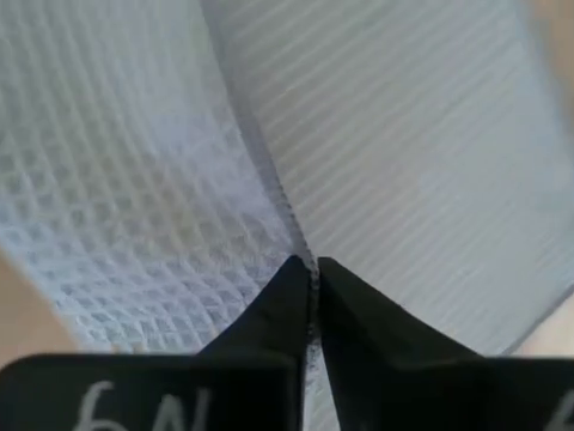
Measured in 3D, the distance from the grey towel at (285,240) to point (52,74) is 11.1 centimeters.
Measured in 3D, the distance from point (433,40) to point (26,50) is 18.3 centimeters.
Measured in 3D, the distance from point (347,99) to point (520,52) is 11.9 centimeters.
